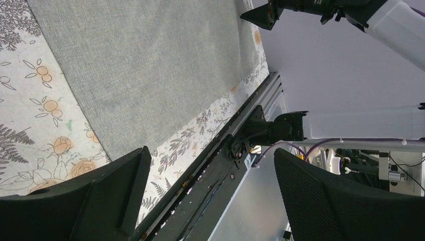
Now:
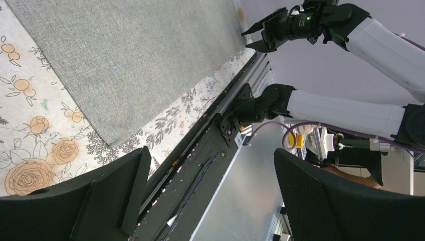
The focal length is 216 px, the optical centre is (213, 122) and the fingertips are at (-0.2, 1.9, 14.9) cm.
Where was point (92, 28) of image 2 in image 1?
[115, 51]
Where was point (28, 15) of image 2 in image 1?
[58, 39]
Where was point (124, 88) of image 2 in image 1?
[139, 111]
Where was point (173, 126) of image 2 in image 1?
[186, 148]
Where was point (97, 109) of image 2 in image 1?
[111, 132]
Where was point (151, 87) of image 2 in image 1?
[164, 110]
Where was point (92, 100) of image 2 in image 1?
[107, 123]
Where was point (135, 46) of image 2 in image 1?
[153, 68]
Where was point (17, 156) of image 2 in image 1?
[39, 176]
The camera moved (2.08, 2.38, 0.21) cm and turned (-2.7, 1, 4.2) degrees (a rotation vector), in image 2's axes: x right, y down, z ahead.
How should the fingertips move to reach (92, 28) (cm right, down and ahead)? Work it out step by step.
In image 1: (115, 51)
Lens distortion: small
Corrected for the turn = (115, 51) rotated by (2.7, -1, -4.2) degrees = (103, 47)
Parallax in y = 47 − 28 = 19 px
Pixels from centre = 47 − 122 = -75 px
Depth = (focal length × move down − pixels from centre × move ahead) / parallax = (216 × 2.38 − (-75) × 0.21) / 19 = (514.08 − (-15.75)) / 19 = 529.83 / 19 = 27.9 cm
Right of the camera ≈ -15.8 cm
Down from the camera ≈ -12.3 cm
From the fingertips = (right, down, depth) − fingertips = (-15.8, -12.3, 27.9) − (-0.2, 1.9, 14.9) = (-15.6, -14.2, 13.0) cm
Between the fingers? no
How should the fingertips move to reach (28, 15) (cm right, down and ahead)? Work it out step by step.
In image 1: (58, 39)
Lens distortion: small
Corrected for the turn = (58, 39) rotated by (2.7, -1, -4.2) degrees = (43, 38)
Parallax in y = 38 − 15 = 23 px
Pixels from centre = 38 − 122 = -84 px
Depth = (focal length × move down − pixels from centre × move ahead) / parallax = (216 × 2.38 − (-84) × 0.21) / 23 = (514.08 − (-17.64)) / 23 = 531.72 / 23 = 23.1 cm
Right of the camera ≈ -20.0 cm
Down from the camera ≈ -11.6 cm
From the fingertips = (right, down, depth) − fingertips = (-20.0, -11.6, 23.1) − (-0.2, 1.9, 14.9) = (-19.8, -13.5, 8.2) cm
Between the fingers? no
